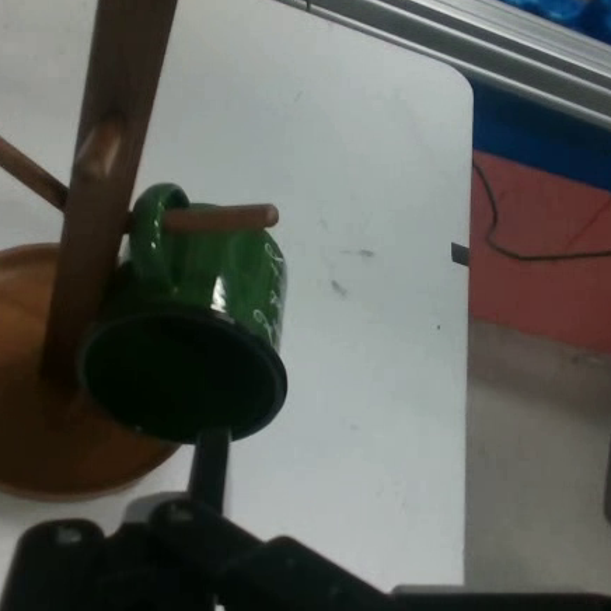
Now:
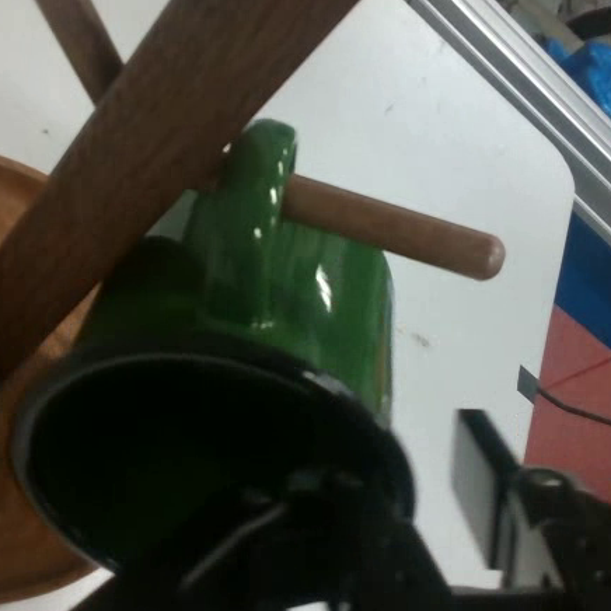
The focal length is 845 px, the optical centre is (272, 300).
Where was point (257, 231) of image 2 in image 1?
[153, 244]
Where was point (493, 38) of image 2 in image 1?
out of view
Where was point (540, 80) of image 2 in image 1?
[440, 3]
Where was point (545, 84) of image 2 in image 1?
[446, 5]
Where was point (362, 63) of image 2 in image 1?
[267, 71]
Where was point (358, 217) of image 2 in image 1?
[198, 224]
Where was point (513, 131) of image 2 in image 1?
[406, 68]
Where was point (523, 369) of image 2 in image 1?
[455, 244]
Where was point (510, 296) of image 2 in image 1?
[430, 196]
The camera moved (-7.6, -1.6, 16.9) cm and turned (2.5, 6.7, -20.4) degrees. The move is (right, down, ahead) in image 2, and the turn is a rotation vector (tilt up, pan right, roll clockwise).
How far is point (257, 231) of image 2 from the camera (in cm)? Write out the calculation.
Match in image 1: (153, 244)
Lens distortion: small
Without the rotation = (153, 244) rotated by (-2.5, -6.7, 20.4) degrees = (74, 223)
Parallax in x = 74 - 257 = -183 px
Pixels from centre = 74 - 272 = -198 px
Depth = (focal length × move right - pixels from centre × move ahead) / parallax = (845 × (-7.6) - (-198) × 16.9) / (-183) = (-6422 - (-3346.2)) / (-183) = -3075.8 / (-183) = 16.8 cm
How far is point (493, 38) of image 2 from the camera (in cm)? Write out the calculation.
Match in image 1: out of view, so can't triangulate
Depth by eye ≈ 74.3 cm
